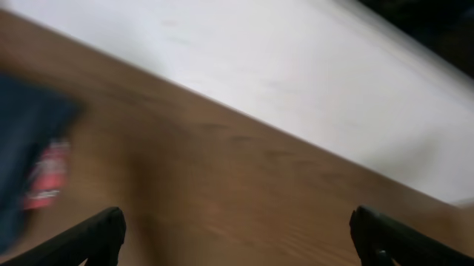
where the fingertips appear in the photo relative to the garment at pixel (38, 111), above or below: below
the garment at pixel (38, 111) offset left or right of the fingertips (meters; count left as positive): +0.28
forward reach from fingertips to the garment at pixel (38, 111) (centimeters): 25
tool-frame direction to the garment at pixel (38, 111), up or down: down
